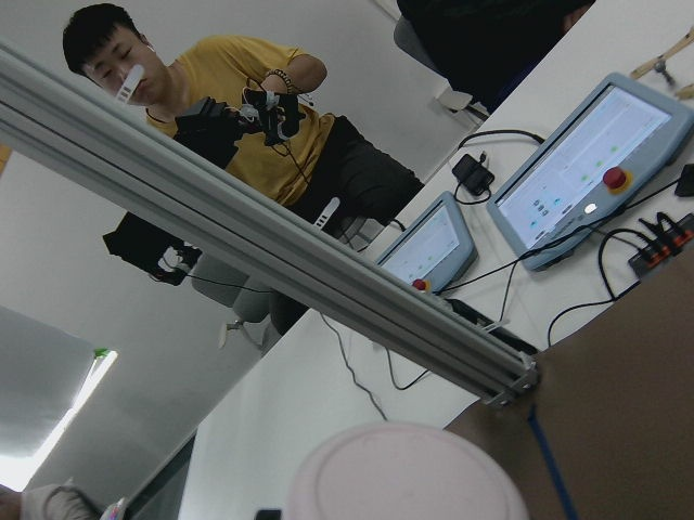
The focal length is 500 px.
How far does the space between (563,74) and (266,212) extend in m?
0.81

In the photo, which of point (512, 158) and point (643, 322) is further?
point (512, 158)

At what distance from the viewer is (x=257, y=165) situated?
1.52m

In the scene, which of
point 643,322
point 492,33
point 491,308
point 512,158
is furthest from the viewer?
point 492,33

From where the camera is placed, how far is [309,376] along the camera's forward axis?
1.23m

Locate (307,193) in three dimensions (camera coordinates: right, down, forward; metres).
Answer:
(-0.126, -0.201, 1.548)

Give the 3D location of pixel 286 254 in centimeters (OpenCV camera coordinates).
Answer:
(-5.2, -0.4, 42.6)

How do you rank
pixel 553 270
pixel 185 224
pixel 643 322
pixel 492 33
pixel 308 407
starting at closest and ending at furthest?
pixel 185 224 → pixel 643 322 → pixel 553 270 → pixel 308 407 → pixel 492 33

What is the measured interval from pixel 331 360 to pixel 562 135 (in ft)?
2.26

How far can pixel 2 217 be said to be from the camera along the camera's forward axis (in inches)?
97.76

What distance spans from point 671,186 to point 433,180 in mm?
582

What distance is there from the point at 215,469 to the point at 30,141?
124.9 cm

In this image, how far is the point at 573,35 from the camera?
100.5 cm

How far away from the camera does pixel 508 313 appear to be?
795mm

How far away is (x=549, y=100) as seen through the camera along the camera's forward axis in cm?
97.0

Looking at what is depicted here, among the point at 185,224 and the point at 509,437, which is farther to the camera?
the point at 509,437

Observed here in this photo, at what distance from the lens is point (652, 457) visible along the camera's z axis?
17.00 inches

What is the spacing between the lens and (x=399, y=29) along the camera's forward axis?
1.66m

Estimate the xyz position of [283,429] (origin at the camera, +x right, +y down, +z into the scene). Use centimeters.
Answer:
(-15.5, 41.0, 120.0)

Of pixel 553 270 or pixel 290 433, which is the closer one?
pixel 553 270

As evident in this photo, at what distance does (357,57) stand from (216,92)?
0.99 meters

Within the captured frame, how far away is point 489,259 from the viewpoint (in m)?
0.89

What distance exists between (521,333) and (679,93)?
41.2 centimetres
